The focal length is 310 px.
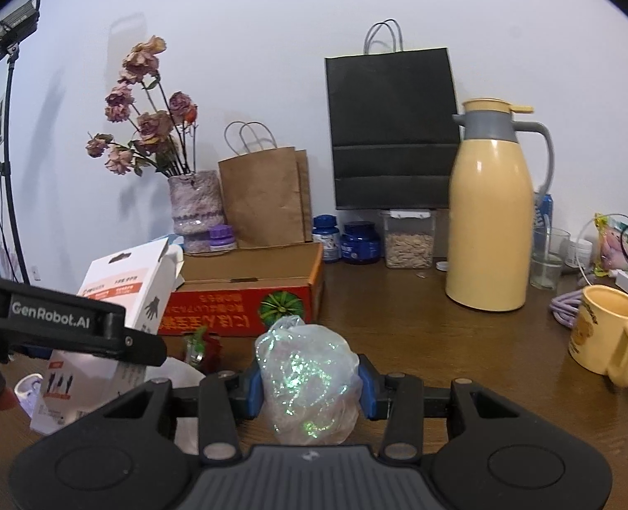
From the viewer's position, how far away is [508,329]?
0.35 metres

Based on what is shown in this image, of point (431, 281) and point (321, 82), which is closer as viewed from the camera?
point (431, 281)

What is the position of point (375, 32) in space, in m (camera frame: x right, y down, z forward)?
(0.142, -0.528, 0.574)

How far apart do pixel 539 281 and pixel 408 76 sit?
45.5 cm

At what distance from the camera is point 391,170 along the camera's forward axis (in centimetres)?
56.2

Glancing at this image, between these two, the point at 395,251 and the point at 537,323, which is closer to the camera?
the point at 537,323

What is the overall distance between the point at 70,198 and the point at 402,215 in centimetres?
122.8

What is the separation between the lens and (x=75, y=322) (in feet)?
0.34

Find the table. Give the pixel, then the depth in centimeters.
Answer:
(435, 333), 36.6 centimeters

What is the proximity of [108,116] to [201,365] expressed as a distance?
694 millimetres

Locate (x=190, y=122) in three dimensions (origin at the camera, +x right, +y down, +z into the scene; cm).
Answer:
(-23.4, -26.0, 52.0)

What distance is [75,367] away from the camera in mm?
133

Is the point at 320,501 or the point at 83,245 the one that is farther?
the point at 83,245

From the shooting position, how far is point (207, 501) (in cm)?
3.6

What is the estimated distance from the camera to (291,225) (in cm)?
68.1

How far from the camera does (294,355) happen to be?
0.12m

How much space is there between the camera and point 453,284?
44.4 centimetres

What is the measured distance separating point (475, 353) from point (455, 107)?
435mm
